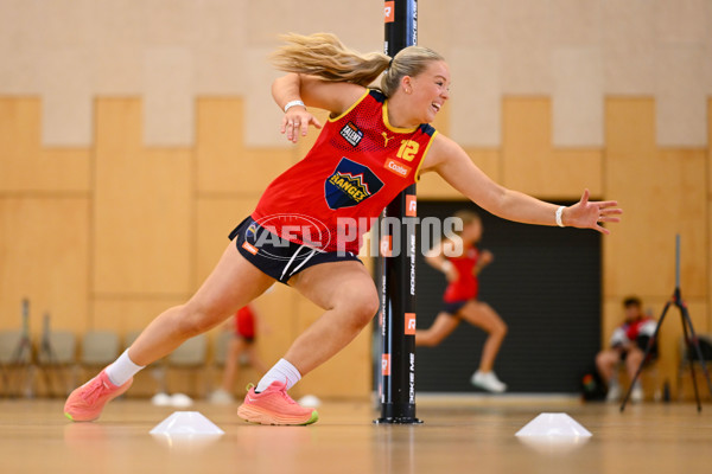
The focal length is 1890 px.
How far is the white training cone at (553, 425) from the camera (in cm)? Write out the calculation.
Edges: (515, 433), (592, 434)
True span ≈ 27.0 cm
Span in pixels = √((592 − 515)² + (434 − 433)²) = 77 px
Distance = focal length × true span ÷ span in pixels = 1890 × 27.0 ÷ 77 = 662.7 cm
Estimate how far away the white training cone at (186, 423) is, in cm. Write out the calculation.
Edges: (149, 432), (224, 432)
True span ≈ 25.9 cm
Span in pixels = 224 − 149 = 75 px
Distance = focal length × true span ÷ span in pixels = 1890 × 25.9 ÷ 75 = 652.7 cm
